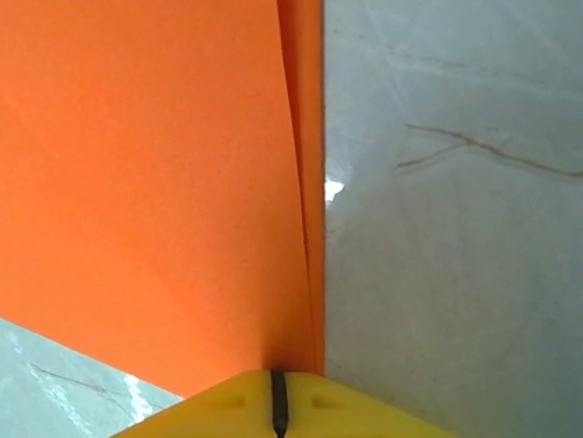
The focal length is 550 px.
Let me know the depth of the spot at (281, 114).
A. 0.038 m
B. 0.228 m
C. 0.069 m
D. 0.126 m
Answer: C. 0.069 m
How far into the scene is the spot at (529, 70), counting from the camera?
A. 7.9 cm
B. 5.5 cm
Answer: B. 5.5 cm
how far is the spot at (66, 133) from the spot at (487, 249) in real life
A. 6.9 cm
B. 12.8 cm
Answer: A. 6.9 cm
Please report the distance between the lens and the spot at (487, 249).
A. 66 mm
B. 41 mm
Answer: A. 66 mm
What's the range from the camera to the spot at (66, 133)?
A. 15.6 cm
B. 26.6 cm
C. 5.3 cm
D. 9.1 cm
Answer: D. 9.1 cm
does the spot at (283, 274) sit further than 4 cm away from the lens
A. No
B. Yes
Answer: B. Yes
